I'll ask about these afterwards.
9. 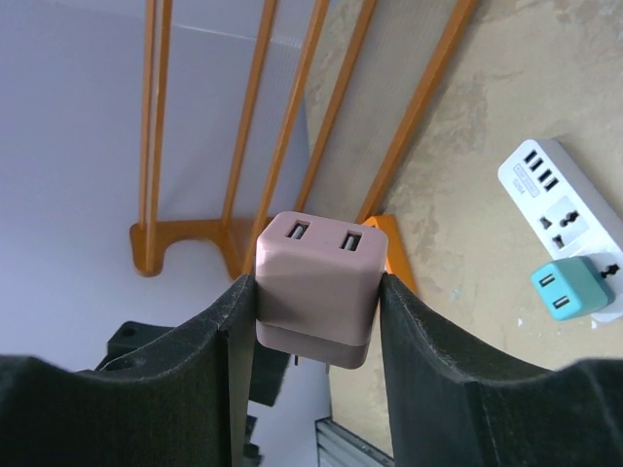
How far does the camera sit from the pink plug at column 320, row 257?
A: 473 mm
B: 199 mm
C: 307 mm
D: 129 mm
D
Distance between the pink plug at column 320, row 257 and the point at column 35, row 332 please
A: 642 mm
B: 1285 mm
A
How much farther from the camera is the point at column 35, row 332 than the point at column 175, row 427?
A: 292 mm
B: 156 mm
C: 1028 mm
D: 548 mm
D
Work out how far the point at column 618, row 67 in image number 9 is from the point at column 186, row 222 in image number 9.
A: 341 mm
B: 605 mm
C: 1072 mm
B
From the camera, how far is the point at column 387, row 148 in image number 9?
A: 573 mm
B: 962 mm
A
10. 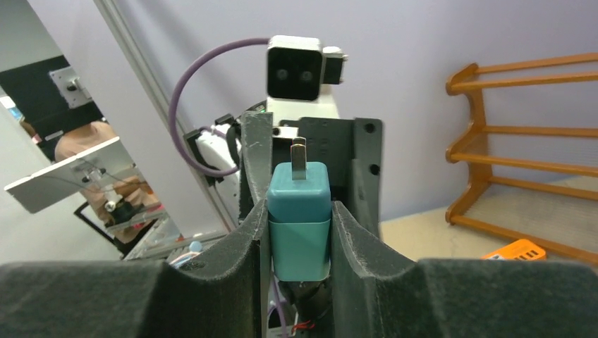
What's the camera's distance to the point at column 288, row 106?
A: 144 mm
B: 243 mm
B
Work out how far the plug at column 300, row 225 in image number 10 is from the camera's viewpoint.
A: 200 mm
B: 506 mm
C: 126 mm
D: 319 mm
C
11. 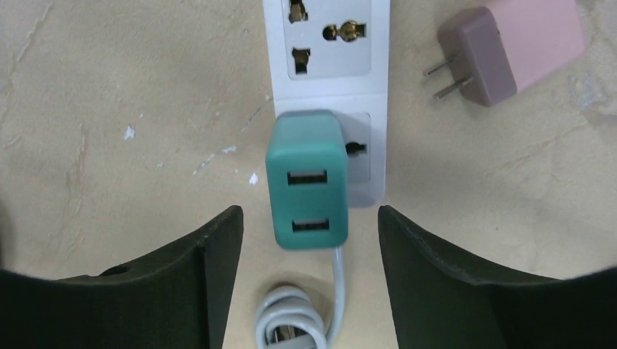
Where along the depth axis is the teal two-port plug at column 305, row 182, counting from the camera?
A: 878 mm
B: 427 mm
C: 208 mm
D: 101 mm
D
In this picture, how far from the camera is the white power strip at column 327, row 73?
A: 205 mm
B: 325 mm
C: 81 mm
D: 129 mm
D
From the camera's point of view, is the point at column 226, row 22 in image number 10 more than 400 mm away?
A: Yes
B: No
A
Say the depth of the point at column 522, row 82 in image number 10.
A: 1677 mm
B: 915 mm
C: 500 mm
C
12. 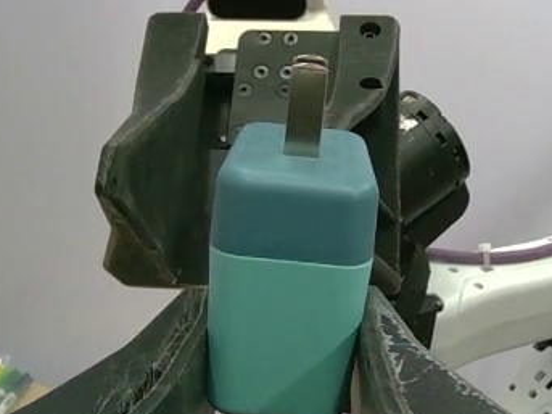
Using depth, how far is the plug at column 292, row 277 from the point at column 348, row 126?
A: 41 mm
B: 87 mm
B
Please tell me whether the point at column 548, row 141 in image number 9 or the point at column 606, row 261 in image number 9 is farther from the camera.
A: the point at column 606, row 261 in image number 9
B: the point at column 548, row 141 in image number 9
B
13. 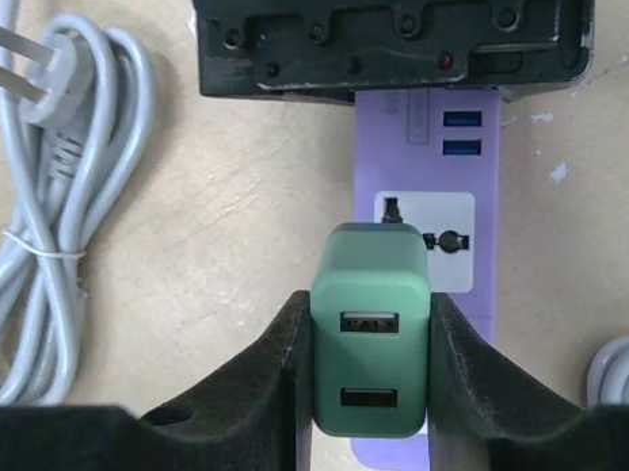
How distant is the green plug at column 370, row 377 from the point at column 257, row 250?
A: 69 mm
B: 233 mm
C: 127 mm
C
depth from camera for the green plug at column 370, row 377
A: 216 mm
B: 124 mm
B
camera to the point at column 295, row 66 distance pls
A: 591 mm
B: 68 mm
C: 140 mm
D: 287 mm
C
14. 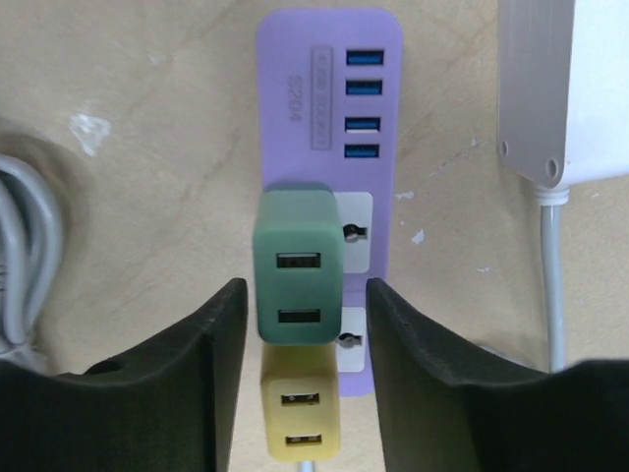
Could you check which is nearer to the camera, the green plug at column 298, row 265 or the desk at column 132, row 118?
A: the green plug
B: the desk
A
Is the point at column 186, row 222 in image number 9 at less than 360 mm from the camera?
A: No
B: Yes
A
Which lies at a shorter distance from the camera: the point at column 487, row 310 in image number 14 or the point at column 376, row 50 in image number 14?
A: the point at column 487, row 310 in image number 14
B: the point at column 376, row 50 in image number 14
B
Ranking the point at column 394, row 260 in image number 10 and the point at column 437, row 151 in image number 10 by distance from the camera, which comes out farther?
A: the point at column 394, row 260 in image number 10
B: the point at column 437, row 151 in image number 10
B
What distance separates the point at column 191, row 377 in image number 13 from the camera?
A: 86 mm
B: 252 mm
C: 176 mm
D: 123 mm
B
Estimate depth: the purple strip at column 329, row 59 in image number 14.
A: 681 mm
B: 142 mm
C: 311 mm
B
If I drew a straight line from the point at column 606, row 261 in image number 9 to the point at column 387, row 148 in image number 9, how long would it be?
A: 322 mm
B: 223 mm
A
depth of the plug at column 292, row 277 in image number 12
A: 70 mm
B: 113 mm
B
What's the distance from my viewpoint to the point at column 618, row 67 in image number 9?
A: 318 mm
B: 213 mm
A
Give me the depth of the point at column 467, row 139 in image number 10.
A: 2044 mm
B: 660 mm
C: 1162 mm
B
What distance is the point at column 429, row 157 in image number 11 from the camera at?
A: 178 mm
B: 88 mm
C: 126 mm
A
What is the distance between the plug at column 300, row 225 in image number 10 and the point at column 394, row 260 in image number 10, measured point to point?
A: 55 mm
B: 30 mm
A
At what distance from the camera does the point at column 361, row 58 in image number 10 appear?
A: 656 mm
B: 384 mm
A
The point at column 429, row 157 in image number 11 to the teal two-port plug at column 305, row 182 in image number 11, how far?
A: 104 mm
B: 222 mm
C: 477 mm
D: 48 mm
A
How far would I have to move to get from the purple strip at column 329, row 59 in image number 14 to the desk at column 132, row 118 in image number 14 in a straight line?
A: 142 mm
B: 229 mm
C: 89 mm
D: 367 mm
C
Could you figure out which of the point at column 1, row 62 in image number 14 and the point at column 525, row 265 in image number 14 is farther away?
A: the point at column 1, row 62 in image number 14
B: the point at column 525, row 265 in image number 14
B
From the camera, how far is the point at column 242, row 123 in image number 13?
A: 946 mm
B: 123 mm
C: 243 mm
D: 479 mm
C
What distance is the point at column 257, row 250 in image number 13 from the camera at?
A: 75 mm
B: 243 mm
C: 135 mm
B
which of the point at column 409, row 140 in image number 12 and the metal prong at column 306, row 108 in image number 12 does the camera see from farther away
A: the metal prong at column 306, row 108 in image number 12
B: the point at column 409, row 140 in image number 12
B
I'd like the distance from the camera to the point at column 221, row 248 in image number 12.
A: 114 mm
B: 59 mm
A
